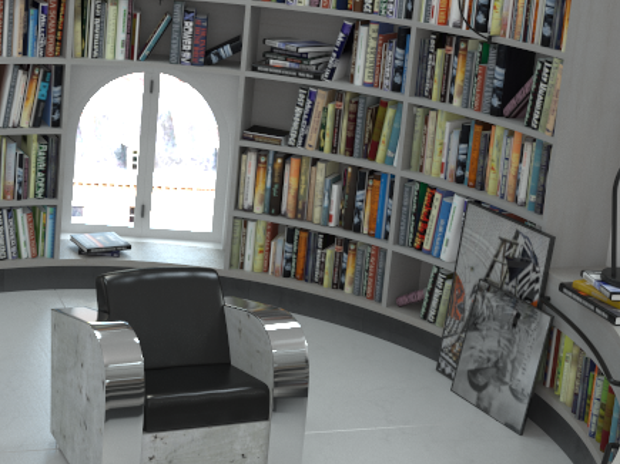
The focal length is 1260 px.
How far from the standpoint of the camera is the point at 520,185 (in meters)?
6.00

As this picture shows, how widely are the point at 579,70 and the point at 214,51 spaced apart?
200cm

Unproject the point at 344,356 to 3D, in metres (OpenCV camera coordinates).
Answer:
(0.16, 0.61, 6.45)

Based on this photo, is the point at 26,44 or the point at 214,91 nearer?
the point at 26,44

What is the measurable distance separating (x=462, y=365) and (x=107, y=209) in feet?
88.2

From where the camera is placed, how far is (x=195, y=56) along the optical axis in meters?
6.65

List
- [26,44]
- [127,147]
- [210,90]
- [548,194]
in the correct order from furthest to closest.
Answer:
[127,147] > [210,90] > [26,44] > [548,194]

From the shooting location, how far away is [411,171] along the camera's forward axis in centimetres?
648

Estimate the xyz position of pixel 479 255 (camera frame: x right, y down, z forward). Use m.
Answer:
(0.79, 0.10, 6.13)

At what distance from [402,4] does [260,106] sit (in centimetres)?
111

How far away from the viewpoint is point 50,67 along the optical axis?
21.7 feet

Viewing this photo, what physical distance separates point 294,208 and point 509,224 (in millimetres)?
1316

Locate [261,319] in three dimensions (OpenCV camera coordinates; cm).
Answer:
(-19, 33, 495)

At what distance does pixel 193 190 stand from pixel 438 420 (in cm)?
2776

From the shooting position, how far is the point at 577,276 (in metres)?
5.78

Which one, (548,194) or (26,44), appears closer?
(548,194)

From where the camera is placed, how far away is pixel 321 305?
6872 millimetres

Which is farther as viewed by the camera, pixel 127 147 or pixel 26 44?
pixel 127 147

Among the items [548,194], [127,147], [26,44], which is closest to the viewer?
[548,194]

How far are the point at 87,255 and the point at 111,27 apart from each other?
1280mm

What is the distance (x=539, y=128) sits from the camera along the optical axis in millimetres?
5810

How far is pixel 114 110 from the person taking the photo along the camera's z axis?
31.8 m

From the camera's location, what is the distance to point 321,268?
688 cm
